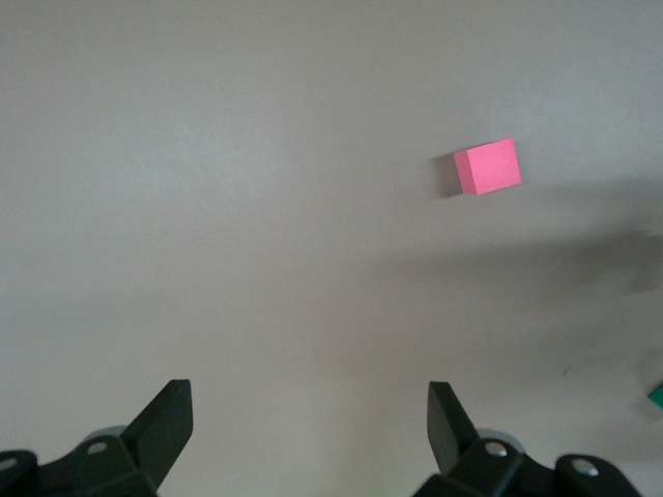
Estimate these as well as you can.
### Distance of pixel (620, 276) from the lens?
Depth: 59.8 centimeters.

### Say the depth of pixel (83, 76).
Approximately 54.8 centimeters.

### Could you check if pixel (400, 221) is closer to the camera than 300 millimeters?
no

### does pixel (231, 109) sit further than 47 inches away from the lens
no

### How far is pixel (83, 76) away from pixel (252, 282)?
I get 36.8 centimeters.

